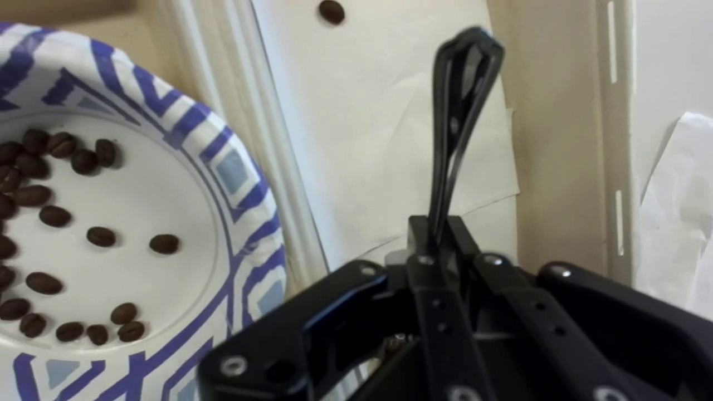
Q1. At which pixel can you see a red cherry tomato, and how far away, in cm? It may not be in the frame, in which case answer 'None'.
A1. None

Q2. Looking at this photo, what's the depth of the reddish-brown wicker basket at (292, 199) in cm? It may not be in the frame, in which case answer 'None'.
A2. None

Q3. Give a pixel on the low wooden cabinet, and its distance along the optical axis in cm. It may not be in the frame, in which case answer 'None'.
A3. None

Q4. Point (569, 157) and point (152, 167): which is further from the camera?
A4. It's point (569, 157).

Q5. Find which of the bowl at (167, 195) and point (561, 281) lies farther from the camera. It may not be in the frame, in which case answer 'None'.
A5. Probably the bowl at (167, 195).

